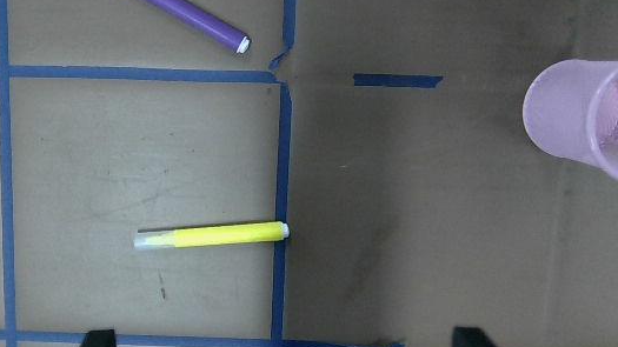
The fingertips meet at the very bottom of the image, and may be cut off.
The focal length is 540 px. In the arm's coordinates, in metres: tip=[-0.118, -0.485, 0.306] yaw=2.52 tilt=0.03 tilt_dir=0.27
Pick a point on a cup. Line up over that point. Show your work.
Cup: pixel (572, 98)
Going straight down, the gripper lands at: (266, 158)
Offset right in the picture: about 0.215 m
Offset up in the picture: about 0.053 m
Picture right, in the arm's axes = (cos(yaw), sin(yaw)) = (cos(2.52), sin(2.52)) = (-0.813, 0.582)
Picture up, in the arm's axes = (-sin(yaw), cos(yaw)) = (-0.582, -0.813)
Move = offset right * picture right + offset up * picture up = 0.215 * (-0.813, 0.582) + 0.053 * (-0.582, -0.813) = (-0.206, 0.082) m
Target = tip + move = (-0.118, -0.485) + (-0.206, 0.082) = (-0.324, -0.403) m
Length of the move = sqrt((-0.206)^2 + 0.082^2) = 0.222 m
Already lined up (within 0.02 m)? 0.222 >= 0.02, so no
